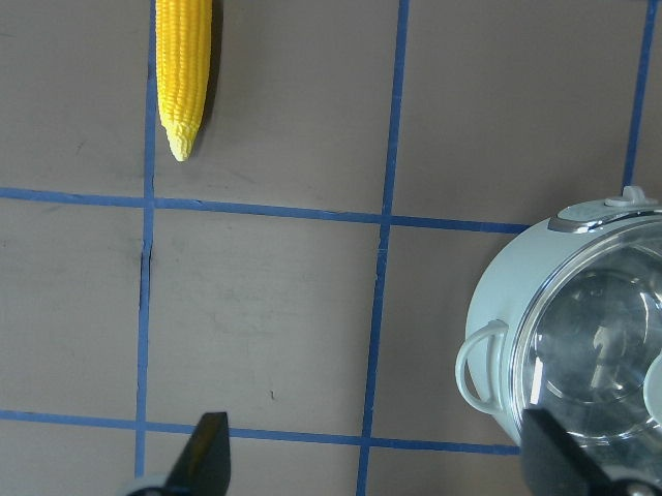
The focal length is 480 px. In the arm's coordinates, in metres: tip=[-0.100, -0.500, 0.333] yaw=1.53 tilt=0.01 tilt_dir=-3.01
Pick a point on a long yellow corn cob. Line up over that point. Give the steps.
Long yellow corn cob: at (182, 20)
Spot straight below the gripper: (346, 274)
Error right in the image ~ -0.144 m
Error up in the image ~ 0.235 m
Image right, in the arm's axes = (cos(yaw), sin(yaw)) = (cos(1.53), sin(1.53)) = (0.041, 0.999)
Image up, in the arm's axes = (-sin(yaw), cos(yaw)) = (-0.999, 0.041)
Move = error right * image right + error up * image up = -0.144 * (0.041, 0.999) + 0.235 * (-0.999, 0.041) = (-0.241, -0.134) m
New position = tip + move = (-0.100, -0.500) + (-0.241, -0.134) = (-0.341, -0.634) m
Length of the move = sqrt((-0.241)**2 + (-0.134)**2) = 0.276 m
Lined up before moving (within 0.02 m)? 0.276 >= 0.02, so no
